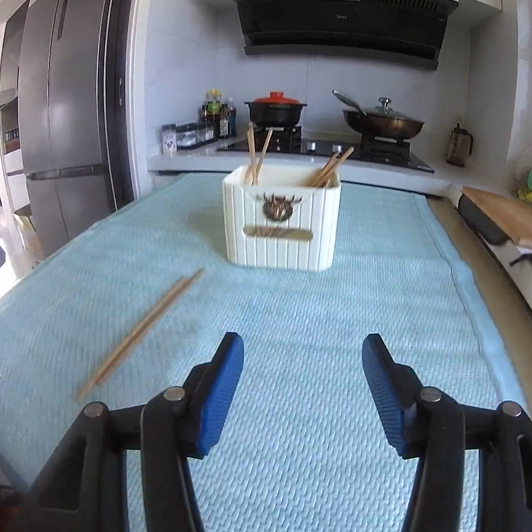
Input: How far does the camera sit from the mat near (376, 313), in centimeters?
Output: 35 cm.
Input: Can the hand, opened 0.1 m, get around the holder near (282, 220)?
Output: Nope.
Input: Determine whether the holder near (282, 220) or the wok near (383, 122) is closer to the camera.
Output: The holder.
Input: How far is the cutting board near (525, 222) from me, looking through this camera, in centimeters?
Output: 46 cm.
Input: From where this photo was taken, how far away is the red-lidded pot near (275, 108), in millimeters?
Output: 962 mm.
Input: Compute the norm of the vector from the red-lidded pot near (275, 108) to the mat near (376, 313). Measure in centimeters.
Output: 91 cm.
